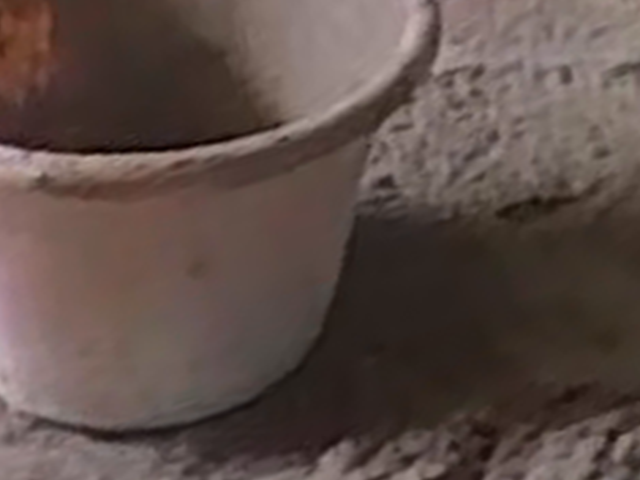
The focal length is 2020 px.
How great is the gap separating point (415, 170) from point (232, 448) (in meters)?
0.201

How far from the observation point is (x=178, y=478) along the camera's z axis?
0.830 metres

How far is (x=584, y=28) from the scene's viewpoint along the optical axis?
107.6 cm

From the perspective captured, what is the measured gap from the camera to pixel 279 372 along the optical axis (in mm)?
862

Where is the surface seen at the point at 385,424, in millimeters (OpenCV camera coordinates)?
(27, 76, 839)

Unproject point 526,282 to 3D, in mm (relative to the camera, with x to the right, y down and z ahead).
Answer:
(96, 20, 934)

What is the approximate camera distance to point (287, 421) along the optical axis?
0.855m

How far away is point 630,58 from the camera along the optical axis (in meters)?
1.076

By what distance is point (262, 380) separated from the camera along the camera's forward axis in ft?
2.810

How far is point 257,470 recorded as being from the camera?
0.816 m

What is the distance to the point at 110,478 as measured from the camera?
83.1cm

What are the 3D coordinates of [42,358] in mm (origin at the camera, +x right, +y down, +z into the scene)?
(-109, 46, 812)

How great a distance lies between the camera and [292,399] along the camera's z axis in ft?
2.804
